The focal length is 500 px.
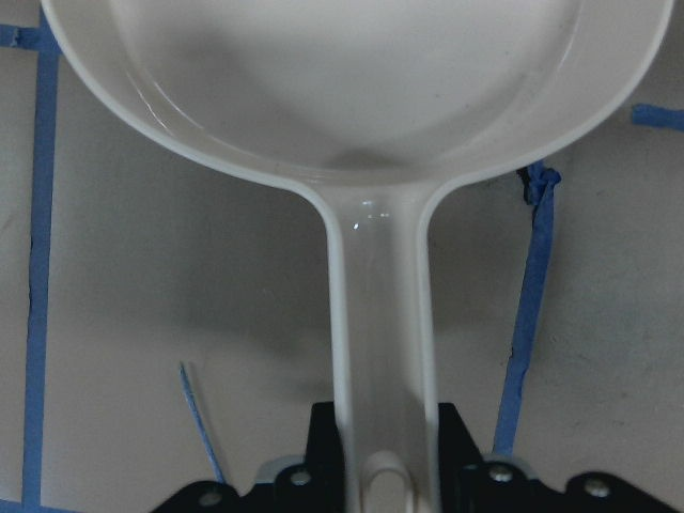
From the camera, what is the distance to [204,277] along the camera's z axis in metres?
0.24

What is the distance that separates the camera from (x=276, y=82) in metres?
0.22

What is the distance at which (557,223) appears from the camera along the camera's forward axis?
23.1 cm

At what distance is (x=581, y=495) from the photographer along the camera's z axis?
0.10 m

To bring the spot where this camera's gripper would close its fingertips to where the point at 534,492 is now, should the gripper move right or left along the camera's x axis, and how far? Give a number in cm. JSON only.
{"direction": "right", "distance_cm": 2.9}

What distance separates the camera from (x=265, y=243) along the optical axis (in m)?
0.24

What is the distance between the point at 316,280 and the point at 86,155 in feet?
0.41

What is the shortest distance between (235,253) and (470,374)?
128 millimetres

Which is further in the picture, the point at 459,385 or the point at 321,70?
the point at 459,385

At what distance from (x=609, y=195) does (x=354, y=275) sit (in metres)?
0.14

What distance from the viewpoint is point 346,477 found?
0.460 ft

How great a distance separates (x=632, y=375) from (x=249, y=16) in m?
0.24

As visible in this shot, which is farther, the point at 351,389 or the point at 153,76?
the point at 153,76

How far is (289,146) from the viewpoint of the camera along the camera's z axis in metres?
0.22

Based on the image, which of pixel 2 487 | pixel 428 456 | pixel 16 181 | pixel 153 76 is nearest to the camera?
pixel 428 456

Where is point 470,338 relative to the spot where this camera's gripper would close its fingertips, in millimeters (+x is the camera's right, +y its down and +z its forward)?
(48, -19, 79)

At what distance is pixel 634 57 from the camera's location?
179mm

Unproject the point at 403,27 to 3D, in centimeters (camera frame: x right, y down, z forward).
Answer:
(2.6, -10.1, 21.6)

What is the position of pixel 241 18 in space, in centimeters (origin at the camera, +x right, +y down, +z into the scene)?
(-4.4, -10.1, 20.9)

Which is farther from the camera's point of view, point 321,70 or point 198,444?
point 198,444

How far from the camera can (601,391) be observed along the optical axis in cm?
24.1

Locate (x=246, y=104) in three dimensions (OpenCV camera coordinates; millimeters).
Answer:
(-43, -67, 217)

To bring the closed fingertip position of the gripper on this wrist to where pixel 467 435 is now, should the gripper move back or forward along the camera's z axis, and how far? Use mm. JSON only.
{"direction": "back", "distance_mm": 26}

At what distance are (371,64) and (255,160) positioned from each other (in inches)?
2.64

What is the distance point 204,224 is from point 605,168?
0.19 metres

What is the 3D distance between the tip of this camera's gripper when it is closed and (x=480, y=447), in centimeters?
10.8

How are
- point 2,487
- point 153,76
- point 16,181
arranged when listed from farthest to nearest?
point 2,487 → point 16,181 → point 153,76
